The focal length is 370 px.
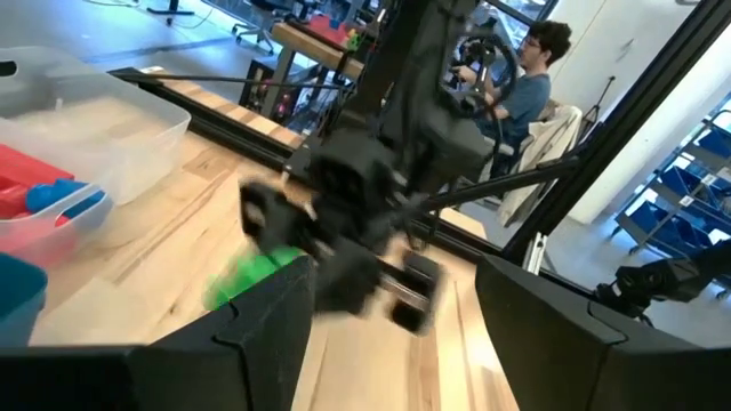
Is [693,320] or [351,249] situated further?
[693,320]

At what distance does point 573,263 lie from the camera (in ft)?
9.938

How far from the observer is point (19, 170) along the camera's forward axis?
34.3 centimetres

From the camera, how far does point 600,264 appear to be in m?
3.285

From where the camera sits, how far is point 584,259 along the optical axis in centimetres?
320.1

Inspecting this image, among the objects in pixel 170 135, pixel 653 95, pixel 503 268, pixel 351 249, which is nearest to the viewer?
pixel 503 268

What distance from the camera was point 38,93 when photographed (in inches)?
18.24

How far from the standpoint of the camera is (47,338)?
27.3 cm

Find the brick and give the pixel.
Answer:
(257, 277)

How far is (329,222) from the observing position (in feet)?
0.927

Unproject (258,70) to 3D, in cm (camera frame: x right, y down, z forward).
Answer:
(-70.1, -89.2, 236.8)

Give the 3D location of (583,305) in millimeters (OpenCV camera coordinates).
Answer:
(43, 19, 73)

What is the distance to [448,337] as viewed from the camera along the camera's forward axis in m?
0.472

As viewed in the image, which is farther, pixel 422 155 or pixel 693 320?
pixel 693 320

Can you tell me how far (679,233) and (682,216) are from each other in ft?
0.613

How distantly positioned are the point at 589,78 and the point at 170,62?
3907 mm

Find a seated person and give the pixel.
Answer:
(528,85)

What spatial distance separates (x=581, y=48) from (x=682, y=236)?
2.121m

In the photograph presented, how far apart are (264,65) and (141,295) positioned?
7.483 feet
